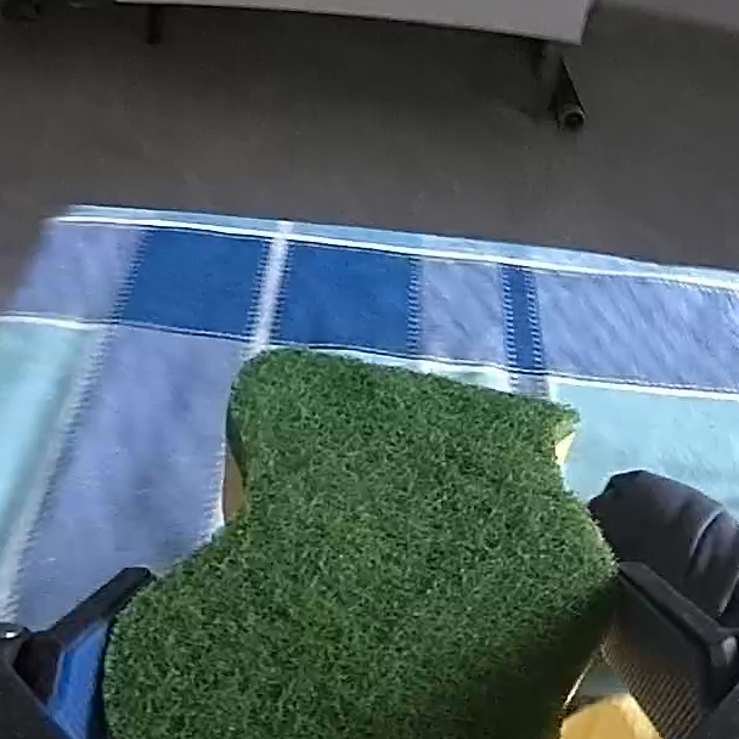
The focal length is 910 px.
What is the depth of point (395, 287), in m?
0.373
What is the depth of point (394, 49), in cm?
137.0
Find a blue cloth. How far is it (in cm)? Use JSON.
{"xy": [169, 374], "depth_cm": 32.2}
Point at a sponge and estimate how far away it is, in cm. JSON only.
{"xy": [376, 593], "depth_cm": 12.3}
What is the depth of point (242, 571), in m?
0.122
